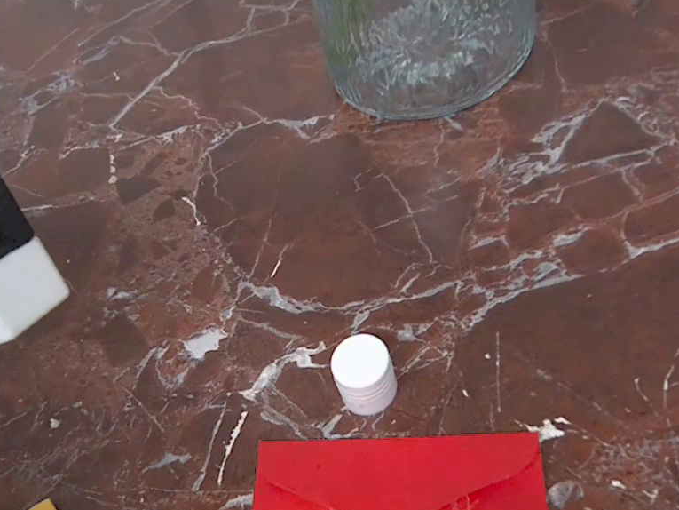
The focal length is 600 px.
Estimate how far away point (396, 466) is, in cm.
22.9
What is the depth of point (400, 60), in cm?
31.6
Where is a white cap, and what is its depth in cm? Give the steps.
Location: (361, 366)
Edge pixels: (350, 337), (378, 412)
Size in pixels = √((378 - 350)² + (412 - 337)²) = 80 px
Actual size ≈ 3.0 cm
Distance from the camera = focal length × actual size / size in pixels = 600 × 3.0 / 80 = 22.5 cm
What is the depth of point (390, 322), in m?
0.27
